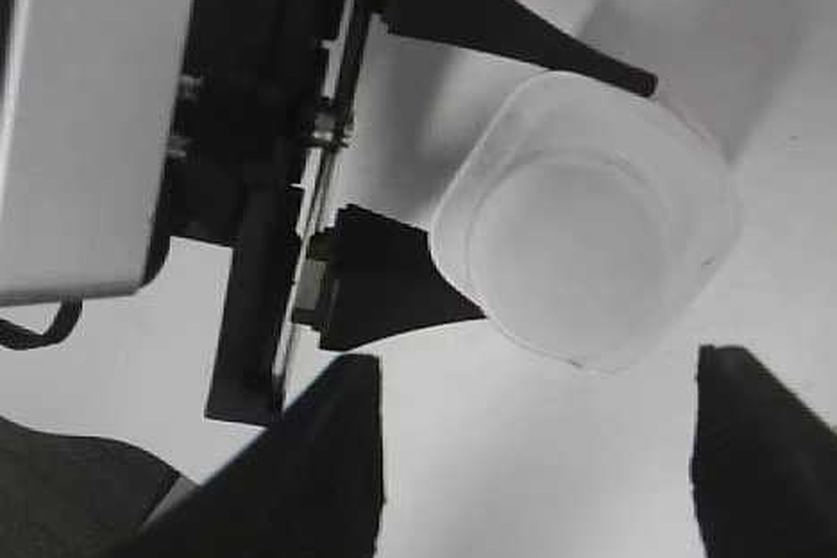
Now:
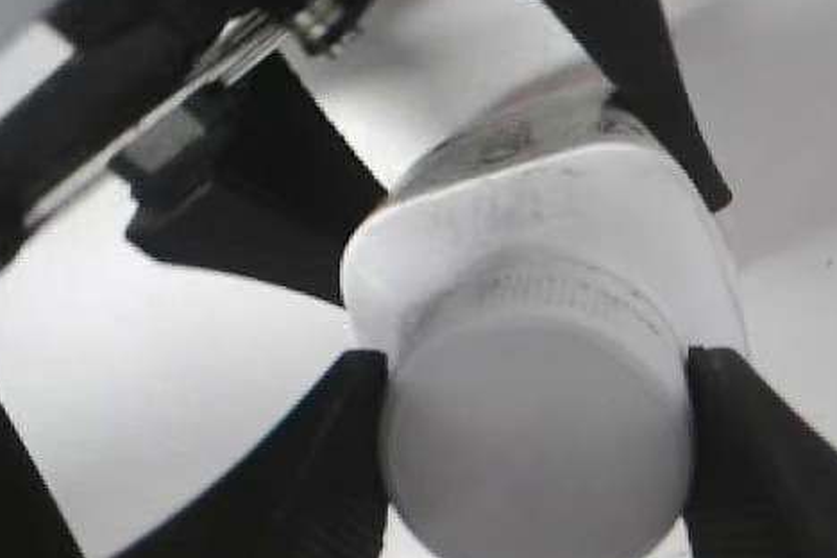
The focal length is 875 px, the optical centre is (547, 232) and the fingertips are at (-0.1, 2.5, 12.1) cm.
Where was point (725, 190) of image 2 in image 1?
[647, 76]
